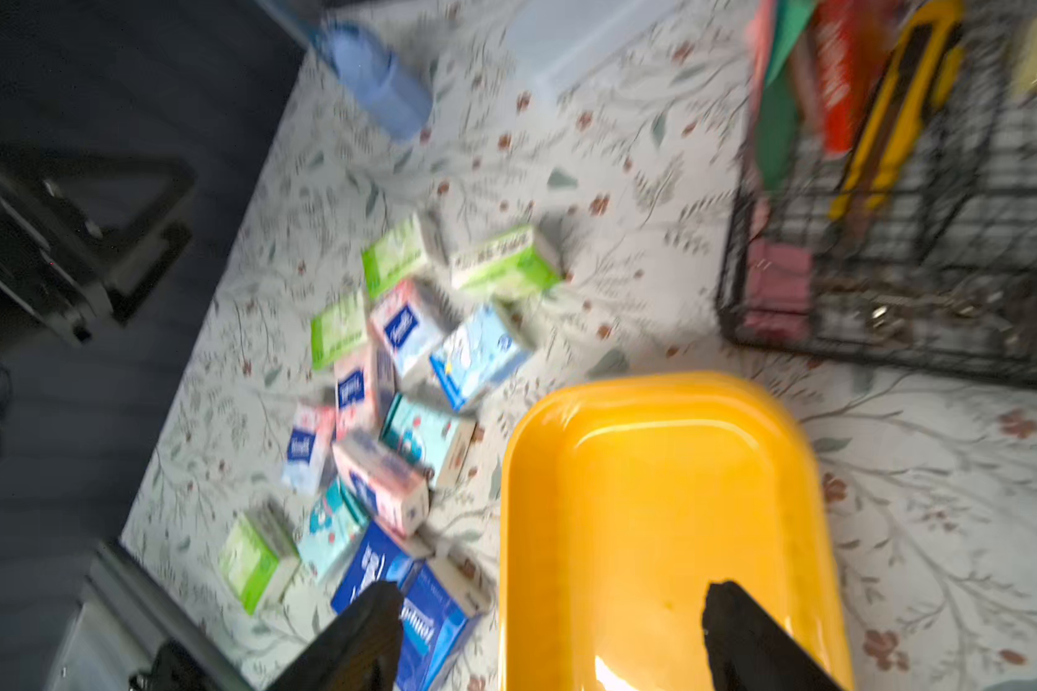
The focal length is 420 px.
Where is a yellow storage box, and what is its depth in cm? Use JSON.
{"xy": [662, 502], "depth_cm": 27.3}
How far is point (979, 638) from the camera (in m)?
0.205
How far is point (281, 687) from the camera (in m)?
0.065
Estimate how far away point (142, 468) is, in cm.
54.7
